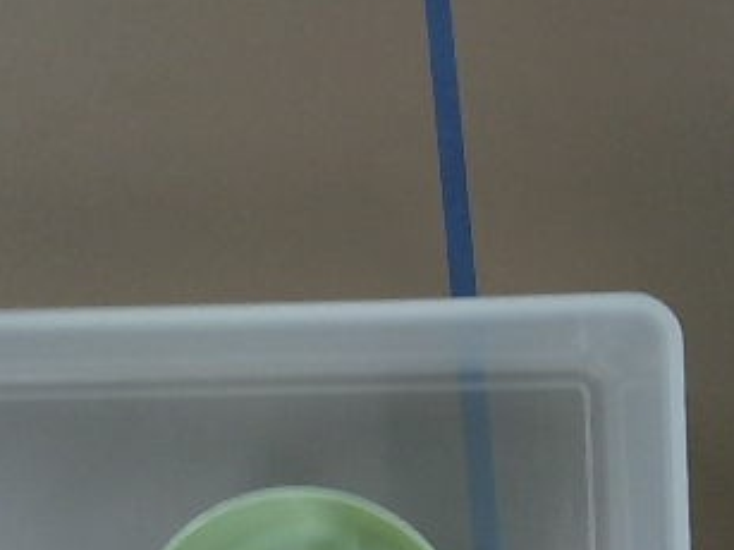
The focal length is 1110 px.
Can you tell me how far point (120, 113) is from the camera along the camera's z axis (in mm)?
450

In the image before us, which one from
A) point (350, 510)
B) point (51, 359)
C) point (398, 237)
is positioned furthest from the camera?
point (398, 237)

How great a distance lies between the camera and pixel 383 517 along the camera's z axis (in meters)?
0.368

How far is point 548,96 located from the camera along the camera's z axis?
438 mm

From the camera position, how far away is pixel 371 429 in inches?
16.42

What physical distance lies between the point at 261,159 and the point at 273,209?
0.021 metres

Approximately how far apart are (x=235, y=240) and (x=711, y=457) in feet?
0.651

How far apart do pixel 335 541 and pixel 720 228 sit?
0.614 feet

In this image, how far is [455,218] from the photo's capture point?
431 mm

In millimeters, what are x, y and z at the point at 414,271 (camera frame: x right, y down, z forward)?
(18, -1, 429)

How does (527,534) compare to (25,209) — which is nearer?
(527,534)

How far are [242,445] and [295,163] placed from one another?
11.2 centimetres

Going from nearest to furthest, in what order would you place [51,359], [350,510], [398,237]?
[350,510] → [51,359] → [398,237]

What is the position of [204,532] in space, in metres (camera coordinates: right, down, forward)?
(-0.055, 0.087, 0.372)

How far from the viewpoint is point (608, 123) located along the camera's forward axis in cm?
43.4

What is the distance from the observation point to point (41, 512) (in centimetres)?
42.1

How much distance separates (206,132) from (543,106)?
0.436 ft

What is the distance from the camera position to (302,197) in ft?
1.436

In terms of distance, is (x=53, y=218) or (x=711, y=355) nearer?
(x=711, y=355)

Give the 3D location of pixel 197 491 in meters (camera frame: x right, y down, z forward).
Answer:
(-0.064, 0.082, 0.418)

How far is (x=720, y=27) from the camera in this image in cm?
43.8

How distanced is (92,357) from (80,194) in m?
0.082

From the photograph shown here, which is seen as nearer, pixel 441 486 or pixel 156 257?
pixel 441 486
